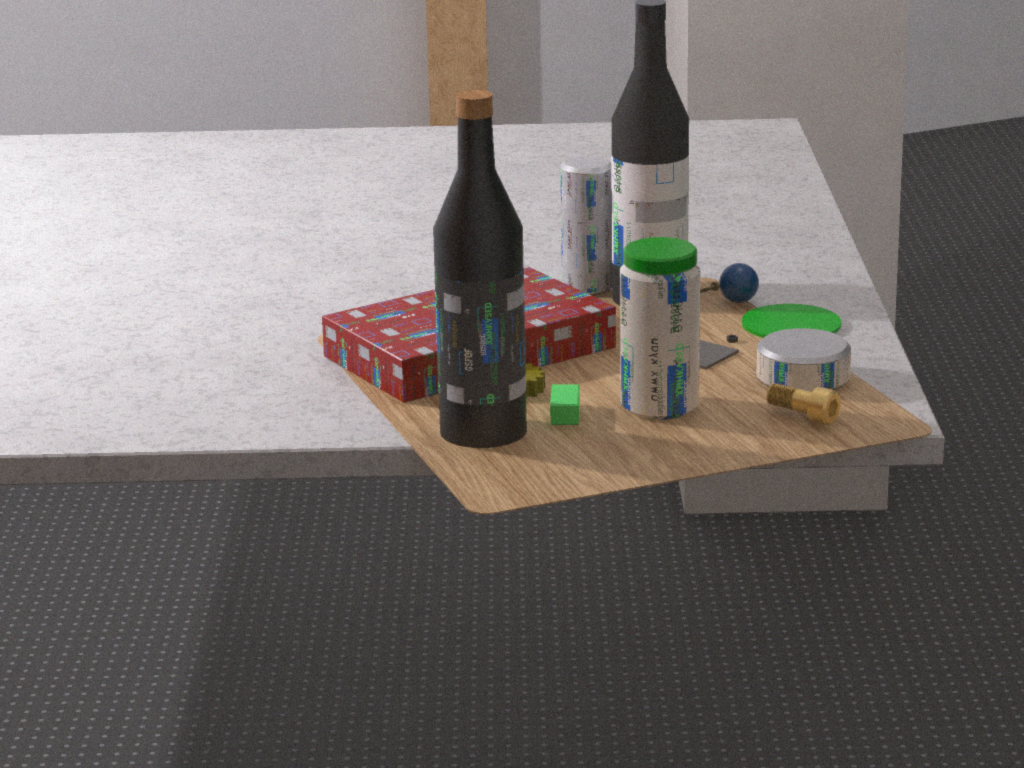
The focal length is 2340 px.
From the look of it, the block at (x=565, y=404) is 2.04 m from the camera.
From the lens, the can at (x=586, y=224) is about 2.33 m away.
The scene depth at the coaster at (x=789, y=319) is 2.27 m.
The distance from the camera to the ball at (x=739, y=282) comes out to 2.31 m.
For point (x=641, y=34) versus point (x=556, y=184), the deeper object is point (x=556, y=184).
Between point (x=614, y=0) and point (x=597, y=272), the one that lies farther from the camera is point (x=614, y=0).
